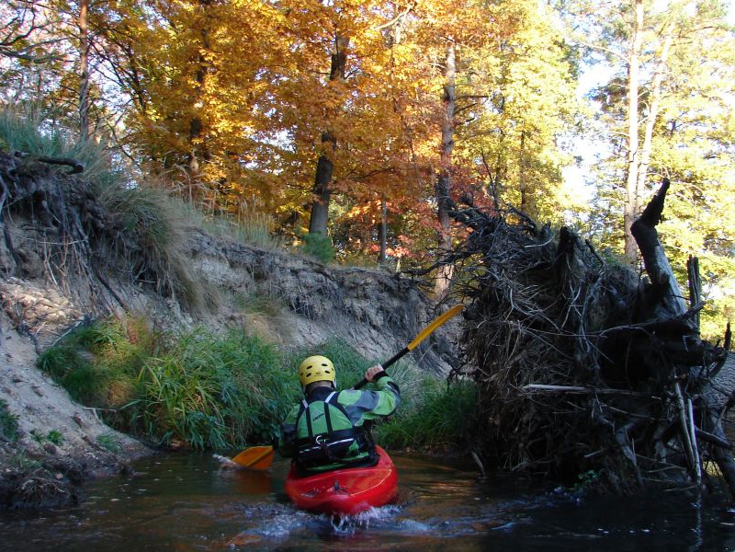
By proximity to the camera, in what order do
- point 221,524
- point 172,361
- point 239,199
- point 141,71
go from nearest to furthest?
point 221,524, point 172,361, point 239,199, point 141,71

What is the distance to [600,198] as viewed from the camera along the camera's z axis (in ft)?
76.7

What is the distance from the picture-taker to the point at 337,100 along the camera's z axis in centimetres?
1418

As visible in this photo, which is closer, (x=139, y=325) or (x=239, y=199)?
(x=139, y=325)

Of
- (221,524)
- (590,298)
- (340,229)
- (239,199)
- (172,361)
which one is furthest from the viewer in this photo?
(340,229)

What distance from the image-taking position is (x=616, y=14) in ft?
71.5

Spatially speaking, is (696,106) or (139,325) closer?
(139,325)

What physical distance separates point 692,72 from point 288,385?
20.1 metres

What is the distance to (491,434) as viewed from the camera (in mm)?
7233

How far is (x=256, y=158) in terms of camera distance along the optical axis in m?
15.4

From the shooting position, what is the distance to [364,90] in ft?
48.9

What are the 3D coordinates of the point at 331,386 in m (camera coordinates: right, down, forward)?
(-0.33, 1.02, 5.90)

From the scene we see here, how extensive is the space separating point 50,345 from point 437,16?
1276 cm

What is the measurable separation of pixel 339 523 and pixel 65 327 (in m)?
4.43

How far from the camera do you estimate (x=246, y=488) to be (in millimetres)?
6136

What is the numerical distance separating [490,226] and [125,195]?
5.26 m

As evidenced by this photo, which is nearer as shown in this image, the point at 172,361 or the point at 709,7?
the point at 172,361

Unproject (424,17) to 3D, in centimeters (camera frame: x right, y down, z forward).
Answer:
(148, -662, 1644)

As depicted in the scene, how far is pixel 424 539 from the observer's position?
4512 millimetres

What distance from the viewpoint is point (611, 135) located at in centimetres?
2387

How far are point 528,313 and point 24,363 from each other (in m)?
5.26

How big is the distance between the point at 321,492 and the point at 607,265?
380 centimetres

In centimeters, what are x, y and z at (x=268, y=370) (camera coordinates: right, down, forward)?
(-140, 133, 910)
